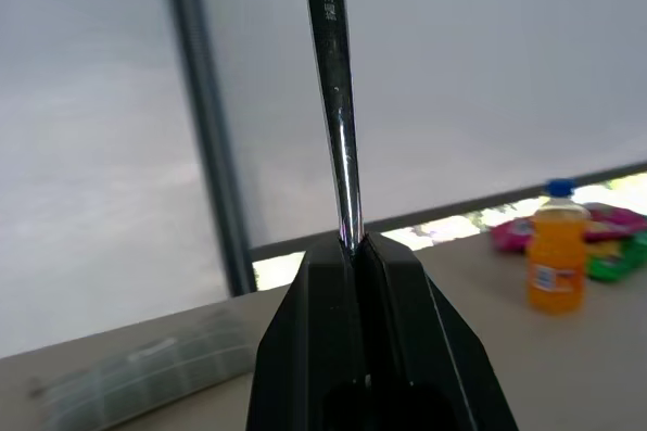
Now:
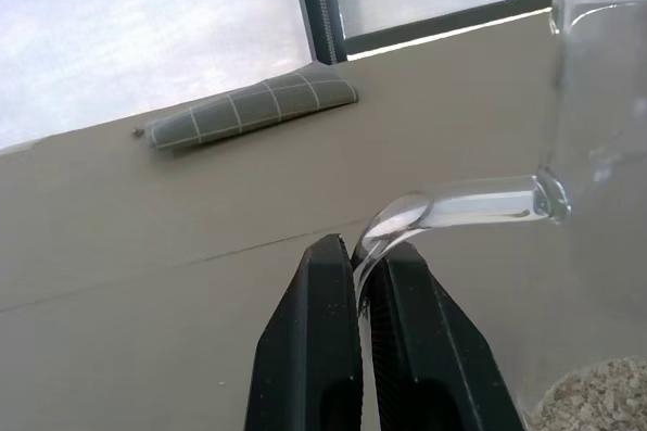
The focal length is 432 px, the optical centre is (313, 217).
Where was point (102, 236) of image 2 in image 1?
out of view
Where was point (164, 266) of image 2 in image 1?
out of view
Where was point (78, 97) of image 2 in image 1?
out of view
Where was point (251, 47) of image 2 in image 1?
[160, 252]
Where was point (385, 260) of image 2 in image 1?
on the gripper
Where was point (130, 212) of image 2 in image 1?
out of view
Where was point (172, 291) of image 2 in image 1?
out of view
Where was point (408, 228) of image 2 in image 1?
out of view
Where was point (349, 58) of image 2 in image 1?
[253, 261]
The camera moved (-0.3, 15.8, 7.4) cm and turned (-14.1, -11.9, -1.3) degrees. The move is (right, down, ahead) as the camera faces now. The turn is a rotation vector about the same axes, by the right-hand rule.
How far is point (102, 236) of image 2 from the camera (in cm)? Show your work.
In image 1: out of view, so can't triangulate
Estimated depth: about 30.5 cm
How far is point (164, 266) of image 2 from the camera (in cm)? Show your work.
In image 1: out of view, so can't triangulate
Estimated depth: about 25.2 cm
